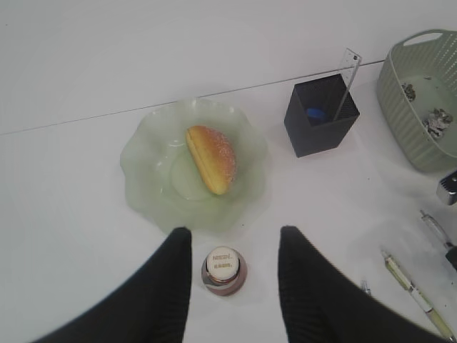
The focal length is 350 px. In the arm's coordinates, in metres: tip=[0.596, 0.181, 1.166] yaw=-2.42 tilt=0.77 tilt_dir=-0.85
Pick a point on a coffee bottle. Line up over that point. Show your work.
Coffee bottle: pixel (223, 270)
Spot straight below the gripper: (229, 293)
Error right in the picture ≈ -0.007 m
Error up in the picture ≈ 0.018 m
Picture right, in the arm's axes = (cos(yaw), sin(yaw)) = (cos(-2.42), sin(-2.42)) = (-0.751, -0.661)
Picture up, in the arm's axes = (-sin(yaw), cos(yaw)) = (0.661, -0.751)
Move = error right · picture right + error up · picture up = -0.007 · (-0.751, -0.661) + 0.018 · (0.661, -0.751) = (0.017, -0.009) m
New position = tip + move = (0.596, 0.181) + (0.017, -0.009) = (0.613, 0.172) m
Length of the move = √(0.017² + (-0.009)²) = 0.019 m
Lined up to begin with (within 0.02 m)? 0.019 < 0.02, so yes
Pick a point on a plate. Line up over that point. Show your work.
Plate: pixel (143, 171)
Spot straight below the gripper: (229, 293)
Error right in the picture ≈ -0.132 m
Error up in the picture ≈ 0.171 m
Picture right, in the arm's axes = (cos(yaw), sin(yaw)) = (cos(-2.42), sin(-2.42)) = (-0.751, -0.661)
Picture up, in the arm's axes = (-sin(yaw), cos(yaw)) = (0.661, -0.751)
Move = error right · picture right + error up · picture up = -0.132 · (-0.751, -0.661) + 0.171 · (0.661, -0.751) = (0.212, -0.041) m
New position = tip + move = (0.596, 0.181) + (0.212, -0.041) = (0.808, 0.140) m
Length of the move = √(0.212² + (-0.041)²) = 0.216 m
Lined up to begin with (within 0.02 m)? 0.216 ≥ 0.02, so no
